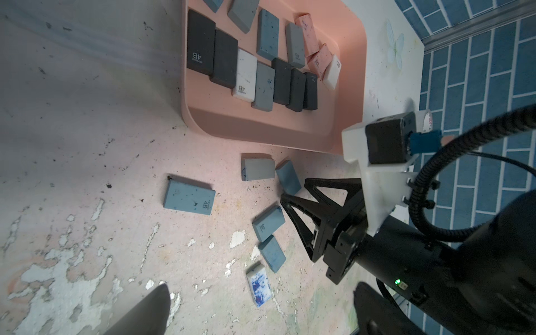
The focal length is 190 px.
What's the overall length of the large blue eraser at (190, 198)?
A: 76 mm B: 44 mm
=> B
depth from camera for the large blue eraser at (190, 198)
A: 96 mm B: 180 mm
=> B
